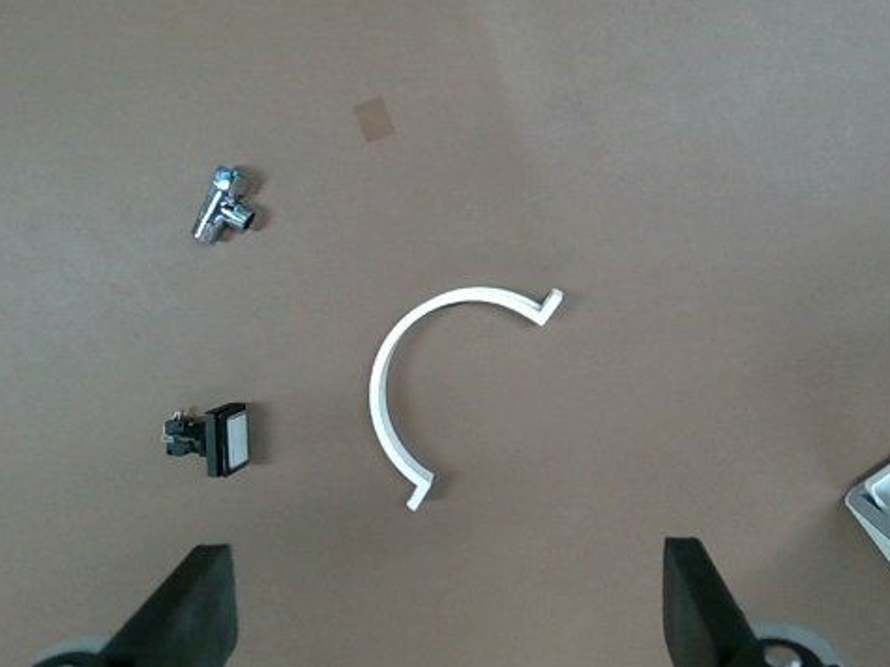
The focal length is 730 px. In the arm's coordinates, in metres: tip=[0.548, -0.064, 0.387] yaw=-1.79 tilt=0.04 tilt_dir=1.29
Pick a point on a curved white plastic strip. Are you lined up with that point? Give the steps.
Curved white plastic strip: pixel (536, 311)
Going straight down, the gripper lands at: (508, 319)
Gap right in the image ≈ 0.022 m
Gap up in the image ≈ 0.007 m
Image right, in the arm's axes = (cos(yaw), sin(yaw)) = (cos(-1.79), sin(-1.79)) = (-0.217, -0.976)
Image up, in the arm's axes = (-sin(yaw), cos(yaw)) = (0.976, -0.217)
Move = gap right × image right + gap up × image up = 0.022 × (-0.217, -0.976) + 0.007 × (0.976, -0.217) = (0.002, -0.023) m
Target = tip + move = (0.548, -0.064) + (0.002, -0.023) = (0.550, -0.087) m
Distance to move = √(0.002² + (-0.023)²) = 0.023 m
Lined up (within 0.02 m)? 0.023 ≥ 0.02, so no
